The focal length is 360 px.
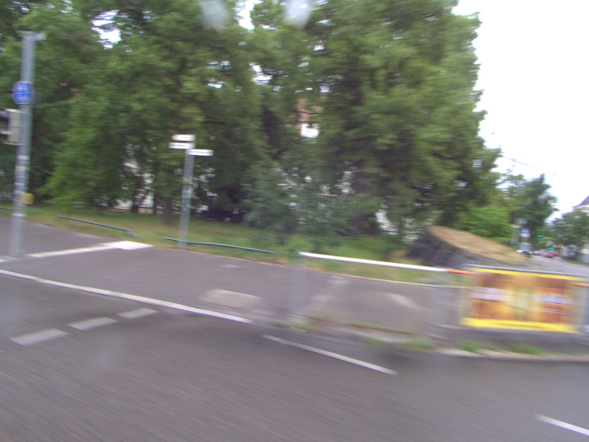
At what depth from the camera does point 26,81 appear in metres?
7.31

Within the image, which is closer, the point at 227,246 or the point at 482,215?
the point at 227,246

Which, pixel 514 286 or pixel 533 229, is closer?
pixel 514 286

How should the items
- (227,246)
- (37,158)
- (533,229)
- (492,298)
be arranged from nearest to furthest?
1. (492,298)
2. (227,246)
3. (37,158)
4. (533,229)

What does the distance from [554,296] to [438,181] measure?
577 cm

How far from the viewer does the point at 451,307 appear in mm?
6914

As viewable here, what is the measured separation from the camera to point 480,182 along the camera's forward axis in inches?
696

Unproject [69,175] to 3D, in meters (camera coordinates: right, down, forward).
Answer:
(-8.74, -1.68, 14.63)

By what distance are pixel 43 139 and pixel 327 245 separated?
1786 cm

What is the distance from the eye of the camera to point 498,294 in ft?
17.1

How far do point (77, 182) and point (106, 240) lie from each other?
517 centimetres

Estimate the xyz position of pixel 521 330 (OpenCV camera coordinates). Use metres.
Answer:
(3.42, 1.58, 5.26)

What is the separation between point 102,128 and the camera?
12410 mm

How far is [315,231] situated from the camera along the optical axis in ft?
32.0

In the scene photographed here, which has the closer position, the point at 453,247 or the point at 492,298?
the point at 492,298

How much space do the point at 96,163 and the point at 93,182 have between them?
2.99 metres

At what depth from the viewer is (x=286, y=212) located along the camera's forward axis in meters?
10.8

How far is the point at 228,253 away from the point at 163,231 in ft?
16.6

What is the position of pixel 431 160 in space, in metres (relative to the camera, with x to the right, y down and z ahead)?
(4.14, -1.75, 10.83)

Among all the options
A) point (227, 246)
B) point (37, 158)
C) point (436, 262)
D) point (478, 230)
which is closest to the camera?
point (227, 246)

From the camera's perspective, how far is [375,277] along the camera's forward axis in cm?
897

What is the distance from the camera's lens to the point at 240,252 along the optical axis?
1000 cm

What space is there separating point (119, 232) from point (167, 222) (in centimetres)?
420
